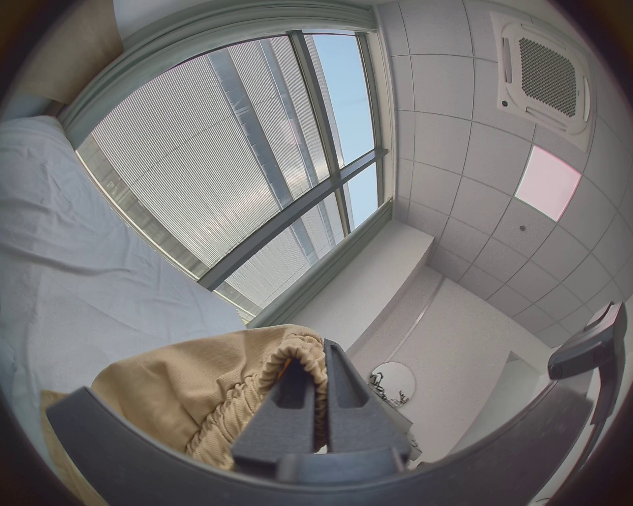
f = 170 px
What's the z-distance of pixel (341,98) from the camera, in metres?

1.330 metres

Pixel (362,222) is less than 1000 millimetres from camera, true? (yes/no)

No

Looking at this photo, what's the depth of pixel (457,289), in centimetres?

244.8 centimetres

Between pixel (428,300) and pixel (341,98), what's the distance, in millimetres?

3065 millimetres

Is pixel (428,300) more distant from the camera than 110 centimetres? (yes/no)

Yes

